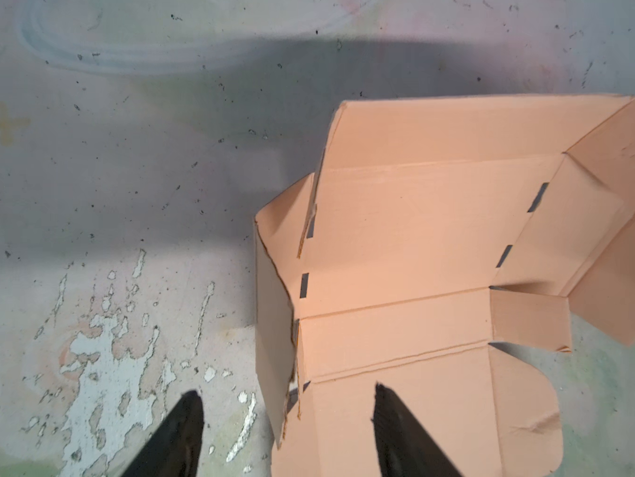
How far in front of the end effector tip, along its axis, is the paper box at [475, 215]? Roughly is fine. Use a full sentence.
Counting only the direction the gripper points, the paper box at [475, 215] is ahead of the jaw tips by 10 centimeters.

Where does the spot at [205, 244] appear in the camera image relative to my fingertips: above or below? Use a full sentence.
In the camera image, the spot at [205, 244] is above the fingertips.

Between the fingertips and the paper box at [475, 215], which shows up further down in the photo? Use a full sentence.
In the photo, the fingertips appear further down.

